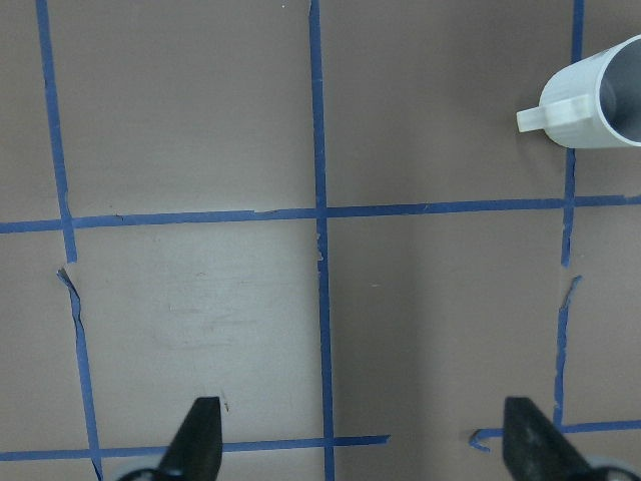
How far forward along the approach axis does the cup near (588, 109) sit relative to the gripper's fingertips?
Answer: 201 mm
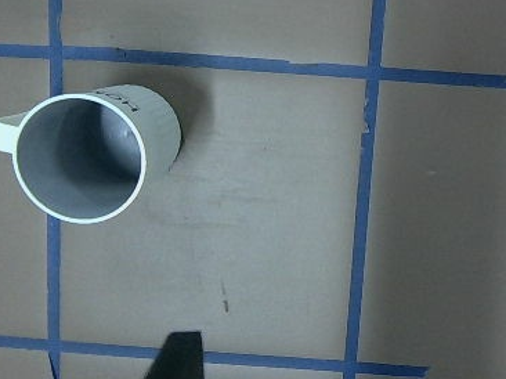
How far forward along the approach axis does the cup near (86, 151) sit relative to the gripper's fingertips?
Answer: 324 mm
